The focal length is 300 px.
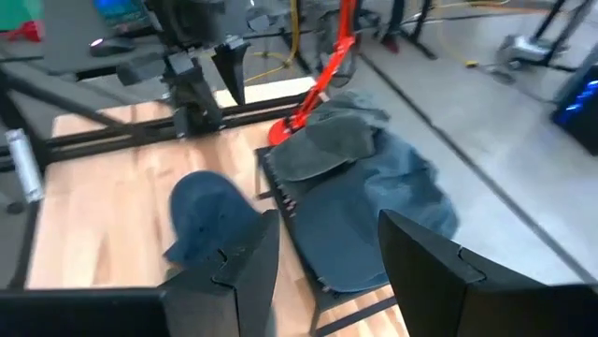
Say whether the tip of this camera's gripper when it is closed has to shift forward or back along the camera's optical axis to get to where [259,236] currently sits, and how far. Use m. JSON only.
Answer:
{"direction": "back", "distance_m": 0.028}

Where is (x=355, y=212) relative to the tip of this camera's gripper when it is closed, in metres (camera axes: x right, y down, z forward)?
(0.053, 0.036, 0.275)

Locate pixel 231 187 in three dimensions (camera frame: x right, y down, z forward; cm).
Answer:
(-16.4, 4.1, 67.4)

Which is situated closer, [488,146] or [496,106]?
[488,146]

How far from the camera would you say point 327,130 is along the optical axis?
1.528ft

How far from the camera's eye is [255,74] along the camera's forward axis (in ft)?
8.527

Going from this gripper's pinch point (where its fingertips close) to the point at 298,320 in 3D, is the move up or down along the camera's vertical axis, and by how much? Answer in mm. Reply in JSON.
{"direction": "down", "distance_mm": 249}

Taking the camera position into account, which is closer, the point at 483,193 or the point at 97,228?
the point at 97,228

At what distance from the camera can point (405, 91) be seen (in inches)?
104.14

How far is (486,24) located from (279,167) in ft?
13.931

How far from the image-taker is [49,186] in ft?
2.224

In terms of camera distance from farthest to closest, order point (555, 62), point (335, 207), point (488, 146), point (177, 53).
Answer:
1. point (555, 62)
2. point (488, 146)
3. point (335, 207)
4. point (177, 53)

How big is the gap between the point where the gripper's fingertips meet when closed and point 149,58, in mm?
284

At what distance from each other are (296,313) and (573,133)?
9.325ft

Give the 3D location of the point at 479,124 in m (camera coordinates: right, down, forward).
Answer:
(1.392, -0.359, 2.402)

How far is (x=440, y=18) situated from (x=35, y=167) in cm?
419.4

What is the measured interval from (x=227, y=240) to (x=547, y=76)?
357.7cm

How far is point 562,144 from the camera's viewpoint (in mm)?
2302

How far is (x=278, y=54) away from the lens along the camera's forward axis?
2852 millimetres

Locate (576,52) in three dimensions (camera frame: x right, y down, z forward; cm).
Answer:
(273.8, -117.4, 303.7)

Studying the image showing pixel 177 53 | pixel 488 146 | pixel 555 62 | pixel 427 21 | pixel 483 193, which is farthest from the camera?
pixel 427 21

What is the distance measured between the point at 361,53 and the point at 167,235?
9.400ft

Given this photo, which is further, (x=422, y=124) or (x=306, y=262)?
(x=422, y=124)

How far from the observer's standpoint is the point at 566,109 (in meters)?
2.381

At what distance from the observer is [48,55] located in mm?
916

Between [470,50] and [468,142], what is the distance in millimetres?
1581

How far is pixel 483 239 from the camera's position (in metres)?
1.671
